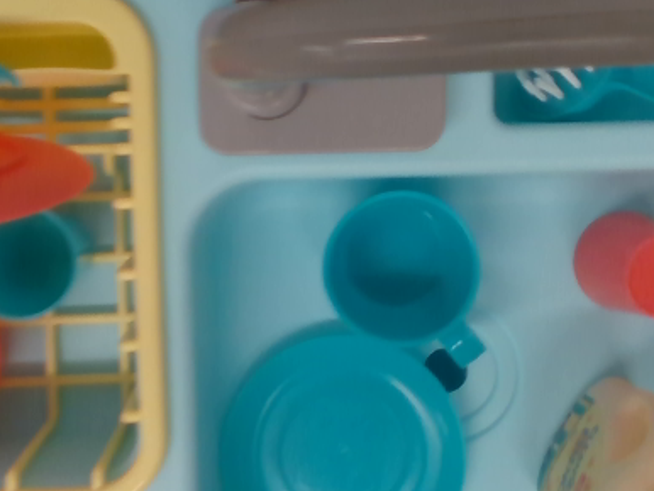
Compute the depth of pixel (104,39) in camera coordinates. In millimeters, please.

362 millimeters

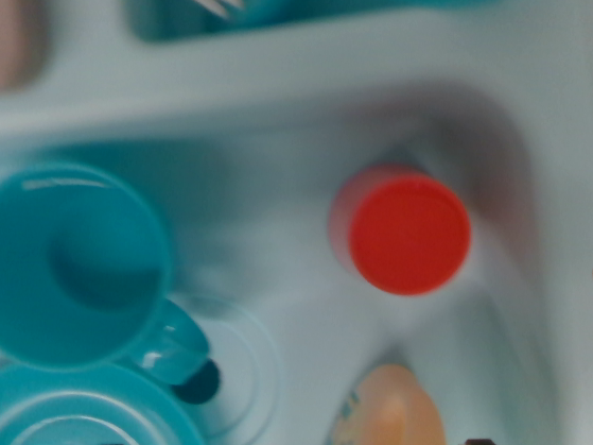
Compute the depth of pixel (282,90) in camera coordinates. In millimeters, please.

156 millimeters

